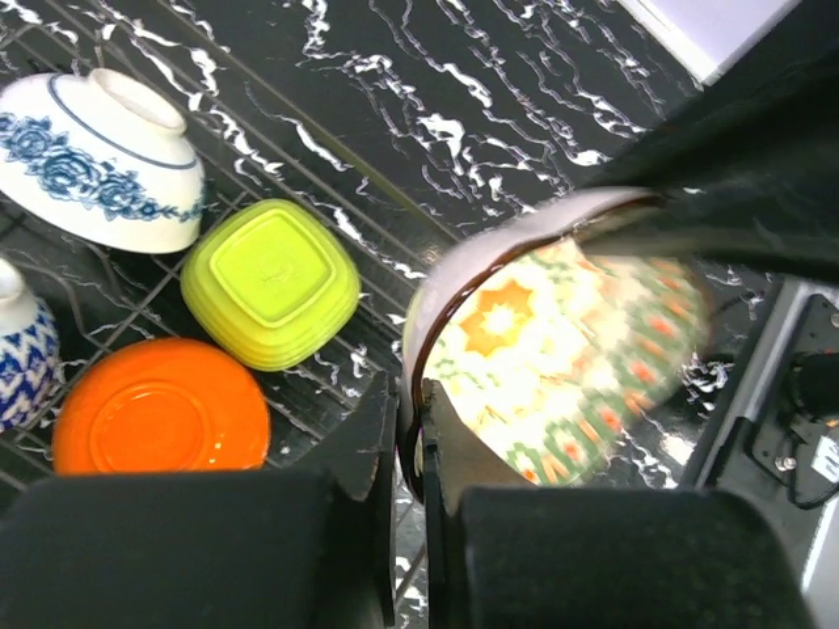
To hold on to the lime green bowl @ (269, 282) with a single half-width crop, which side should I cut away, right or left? right
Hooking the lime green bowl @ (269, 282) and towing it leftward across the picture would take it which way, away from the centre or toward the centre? away from the centre
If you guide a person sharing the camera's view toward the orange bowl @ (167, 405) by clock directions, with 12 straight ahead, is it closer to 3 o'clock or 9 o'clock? 9 o'clock
